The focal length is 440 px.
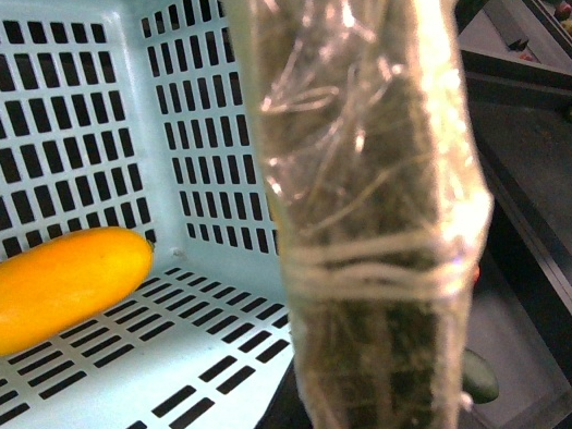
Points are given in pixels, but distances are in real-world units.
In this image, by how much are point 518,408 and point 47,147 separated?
26.88 inches

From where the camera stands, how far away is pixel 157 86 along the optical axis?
0.322 meters

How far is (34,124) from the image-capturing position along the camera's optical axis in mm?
282

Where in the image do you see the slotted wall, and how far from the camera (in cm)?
(58, 131), 29.2 cm

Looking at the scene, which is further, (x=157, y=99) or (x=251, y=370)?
(x=157, y=99)

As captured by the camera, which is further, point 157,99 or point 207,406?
point 157,99

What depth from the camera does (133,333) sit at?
27.2 centimetres

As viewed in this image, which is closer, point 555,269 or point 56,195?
point 56,195

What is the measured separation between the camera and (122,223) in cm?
33.3

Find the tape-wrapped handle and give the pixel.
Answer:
[368, 240]

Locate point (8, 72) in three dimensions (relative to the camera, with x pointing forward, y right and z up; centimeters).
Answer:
(27.0, -16.5, 8.4)

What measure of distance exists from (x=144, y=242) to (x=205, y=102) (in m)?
0.105

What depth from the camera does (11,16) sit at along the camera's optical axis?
0.273 meters

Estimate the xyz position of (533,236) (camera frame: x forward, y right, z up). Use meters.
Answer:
(0.803, 0.472, -0.042)

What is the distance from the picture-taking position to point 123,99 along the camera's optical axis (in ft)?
1.054

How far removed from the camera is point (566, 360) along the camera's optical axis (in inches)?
27.42

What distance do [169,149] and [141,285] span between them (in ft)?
0.341

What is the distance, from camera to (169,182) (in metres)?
0.342

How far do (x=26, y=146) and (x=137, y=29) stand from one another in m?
0.109
